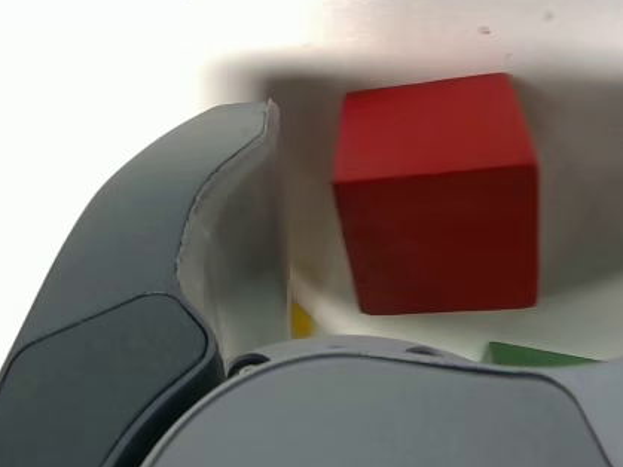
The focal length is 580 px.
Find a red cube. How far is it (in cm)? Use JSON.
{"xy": [434, 159], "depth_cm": 11.6}
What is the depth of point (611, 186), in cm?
15.2
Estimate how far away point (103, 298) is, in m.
0.076
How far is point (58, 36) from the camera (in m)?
0.155
